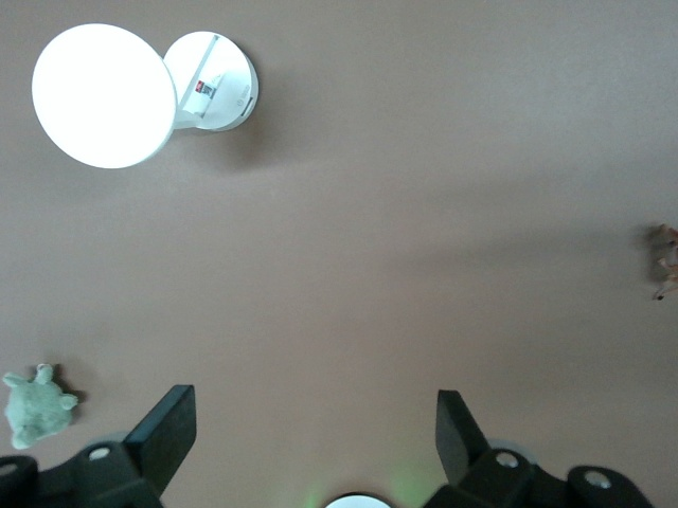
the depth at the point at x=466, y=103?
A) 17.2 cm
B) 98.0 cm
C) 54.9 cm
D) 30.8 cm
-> C
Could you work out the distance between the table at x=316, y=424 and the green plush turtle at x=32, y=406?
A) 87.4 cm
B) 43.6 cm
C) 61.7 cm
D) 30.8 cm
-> B
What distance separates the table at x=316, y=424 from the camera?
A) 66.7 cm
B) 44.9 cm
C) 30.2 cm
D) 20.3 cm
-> A
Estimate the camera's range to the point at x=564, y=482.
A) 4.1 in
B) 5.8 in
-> A
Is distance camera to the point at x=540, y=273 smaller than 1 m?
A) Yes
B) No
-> A
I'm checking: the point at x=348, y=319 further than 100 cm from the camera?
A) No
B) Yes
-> A
